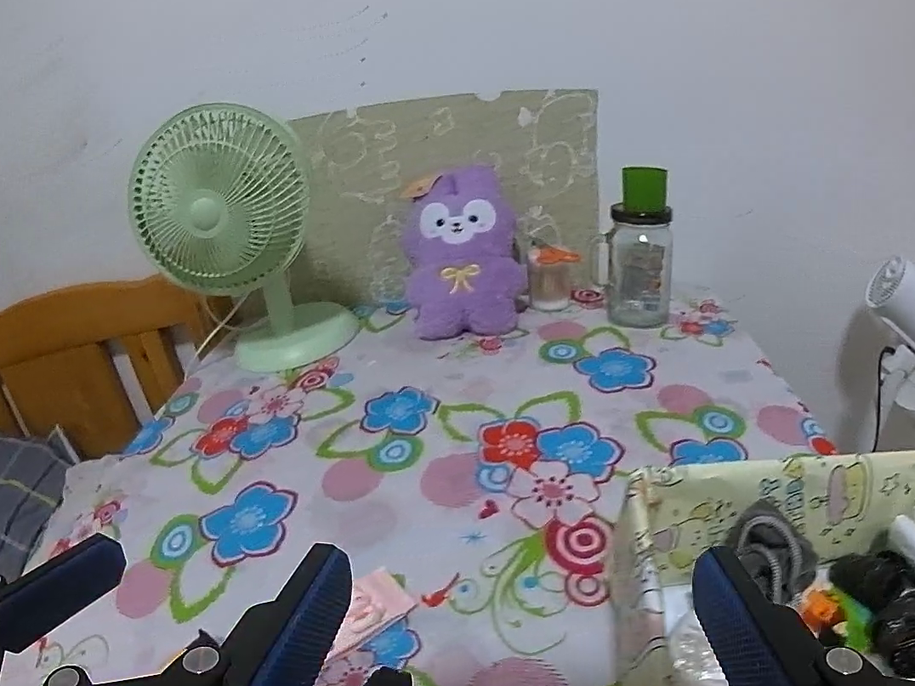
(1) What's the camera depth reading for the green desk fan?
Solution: 417 millimetres
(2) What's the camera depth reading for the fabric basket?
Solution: 258 millimetres
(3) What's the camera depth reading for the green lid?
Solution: 523 millimetres
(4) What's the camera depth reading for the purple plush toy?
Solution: 582 millimetres
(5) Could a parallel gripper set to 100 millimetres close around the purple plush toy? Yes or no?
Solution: No
